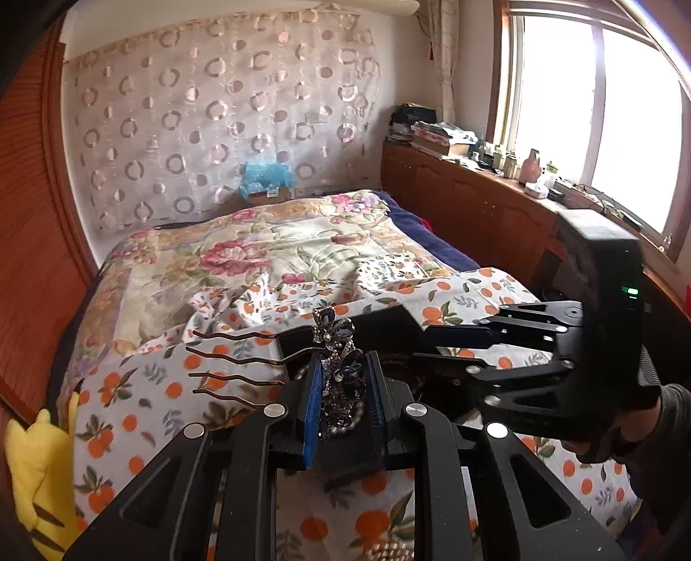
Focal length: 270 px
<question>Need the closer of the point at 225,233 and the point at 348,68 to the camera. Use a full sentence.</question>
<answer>Of the point at 225,233 and the point at 348,68, the one in front from the camera's view is the point at 225,233.</answer>
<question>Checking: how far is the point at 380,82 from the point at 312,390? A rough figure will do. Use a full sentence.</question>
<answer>The estimated distance from the point at 312,390 to the point at 380,82 is 2.3 m.</answer>
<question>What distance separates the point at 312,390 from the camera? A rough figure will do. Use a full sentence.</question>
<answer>Looking through the camera, the point at 312,390 is about 0.1 m away.</answer>
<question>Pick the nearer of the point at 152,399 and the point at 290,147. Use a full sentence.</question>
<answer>Of the two, the point at 152,399 and the point at 290,147, the one nearest the camera is the point at 152,399.</answer>
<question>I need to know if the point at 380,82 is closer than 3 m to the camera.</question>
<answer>Yes</answer>
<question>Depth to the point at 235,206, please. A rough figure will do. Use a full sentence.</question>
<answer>The range from the camera to the point at 235,206 is 1.8 m.</answer>
